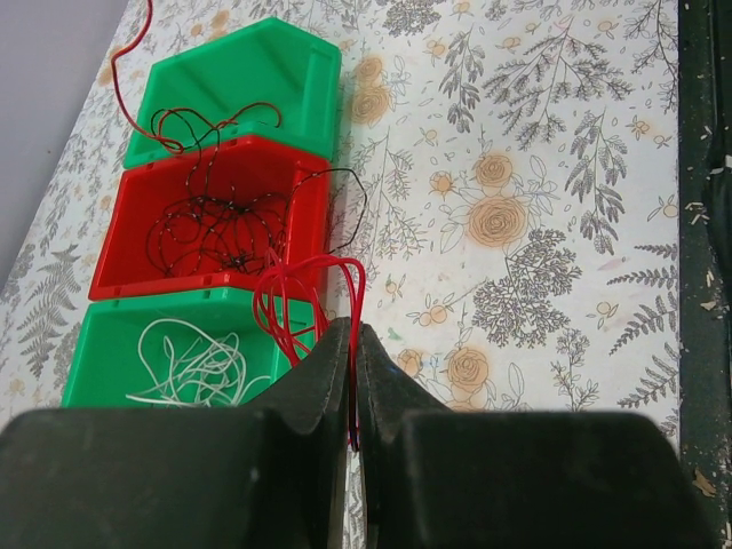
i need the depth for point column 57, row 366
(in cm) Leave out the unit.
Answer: 46.2
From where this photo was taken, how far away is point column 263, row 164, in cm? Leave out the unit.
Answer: 35.2
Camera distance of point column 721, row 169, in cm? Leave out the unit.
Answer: 27.1
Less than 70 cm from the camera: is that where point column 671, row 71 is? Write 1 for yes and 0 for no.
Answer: 1
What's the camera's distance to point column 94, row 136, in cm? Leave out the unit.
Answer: 58.9
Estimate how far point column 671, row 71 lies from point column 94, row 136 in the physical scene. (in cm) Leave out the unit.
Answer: 63.4
